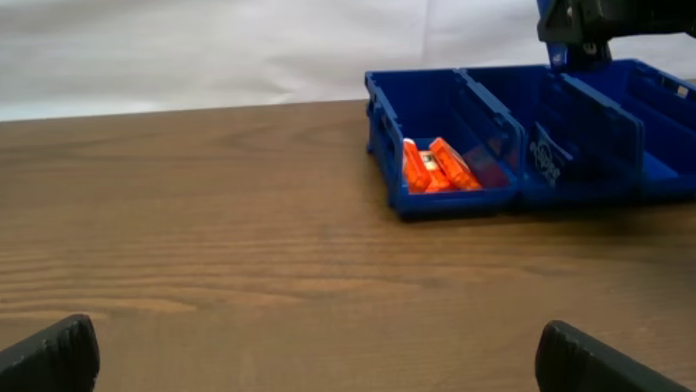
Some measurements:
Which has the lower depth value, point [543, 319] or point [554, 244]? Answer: From the camera's viewpoint, the closer of point [543, 319] and point [554, 244] is point [543, 319].
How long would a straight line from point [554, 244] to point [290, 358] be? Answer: The 3D distance between point [554, 244] and point [290, 358] comes to 23.2 cm.
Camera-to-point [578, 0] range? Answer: Point [578, 0] lies at roughly 28.9 cm from the camera.
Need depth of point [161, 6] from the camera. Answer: Point [161, 6] appears at a camera distance of 51.0 cm.
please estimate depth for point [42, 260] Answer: The depth of point [42, 260] is 34.6 cm.
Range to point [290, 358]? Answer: The z-distance from the camera to point [290, 358] is 28.5 cm.
